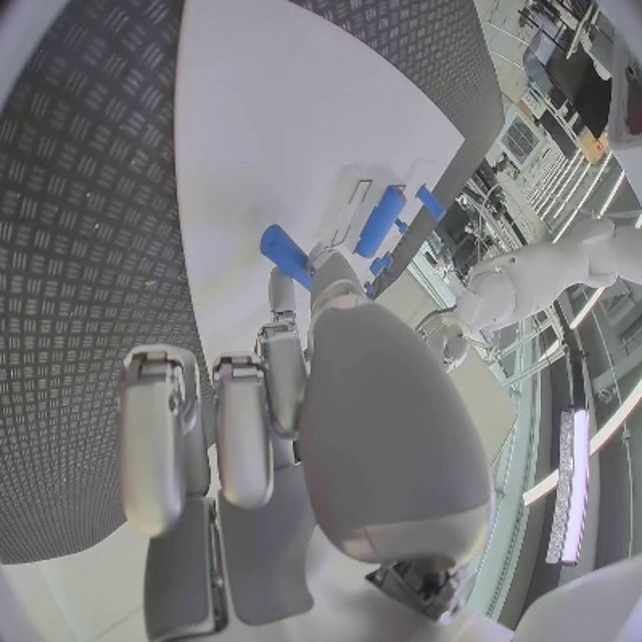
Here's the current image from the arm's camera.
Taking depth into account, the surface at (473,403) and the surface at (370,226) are 136 cm apart.
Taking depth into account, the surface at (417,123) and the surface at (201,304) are 21 cm apart.
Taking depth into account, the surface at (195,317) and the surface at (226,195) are 7 cm apart.
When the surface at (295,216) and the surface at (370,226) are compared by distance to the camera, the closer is the surface at (295,216).
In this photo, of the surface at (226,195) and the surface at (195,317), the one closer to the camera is the surface at (226,195).
